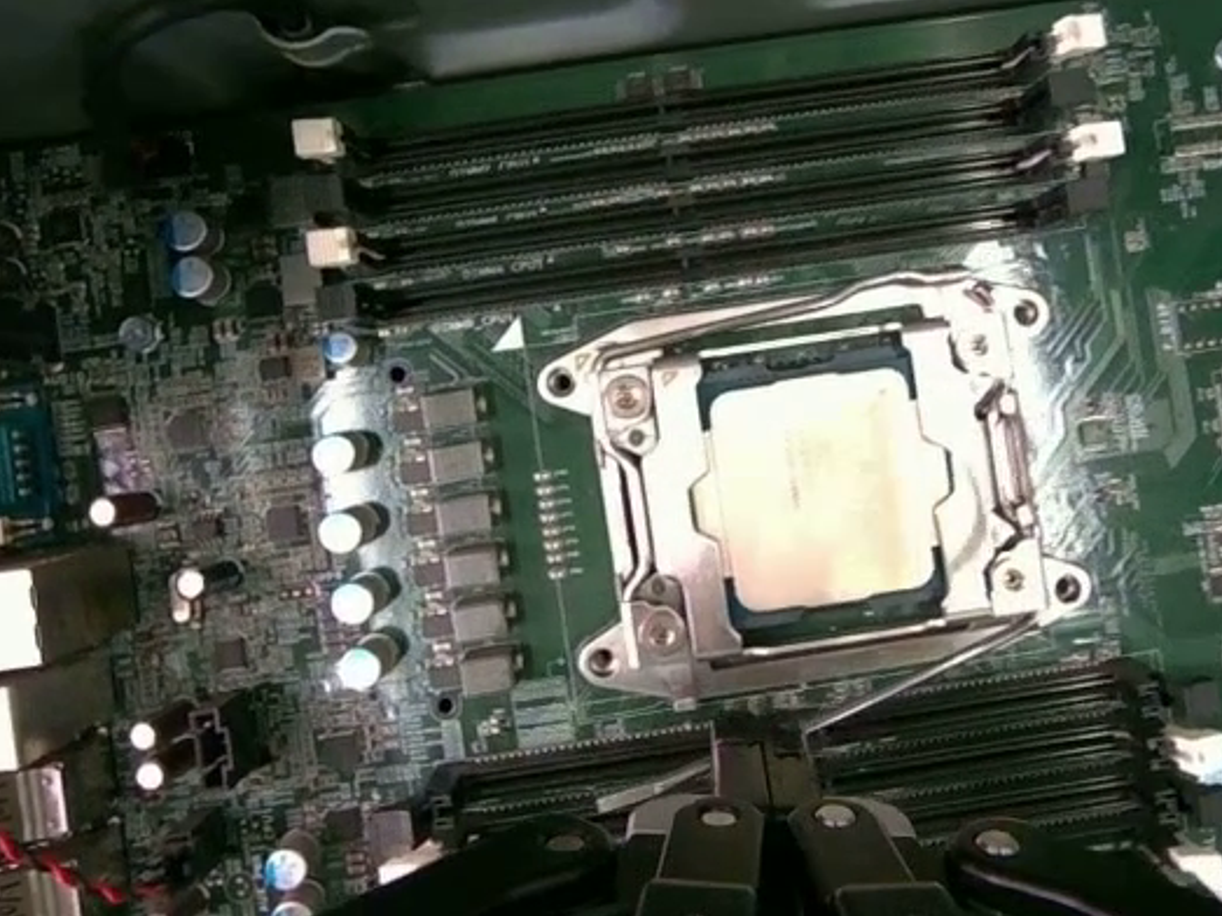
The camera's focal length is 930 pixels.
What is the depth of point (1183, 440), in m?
0.187
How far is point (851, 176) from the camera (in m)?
0.185
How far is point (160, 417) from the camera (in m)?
0.183
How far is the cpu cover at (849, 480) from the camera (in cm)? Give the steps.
True span ≈ 8.3 cm
Endpoints: (607, 518), (1027, 453)
Span in pixels = sqrt((1027 - 607)^2 + (518 - 453)^2) = 425 px
Depth = focal length * true span / span in pixels = 930 * 8.3 / 425 = 18.2 cm
